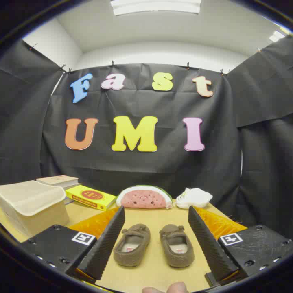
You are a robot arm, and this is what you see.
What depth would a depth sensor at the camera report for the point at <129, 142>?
1.015 m
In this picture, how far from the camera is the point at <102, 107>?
1.078 m
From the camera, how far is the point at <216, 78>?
1.028 m
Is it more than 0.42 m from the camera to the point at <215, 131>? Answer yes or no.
yes
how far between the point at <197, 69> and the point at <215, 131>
0.807 m
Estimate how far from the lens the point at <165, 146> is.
0.995 m
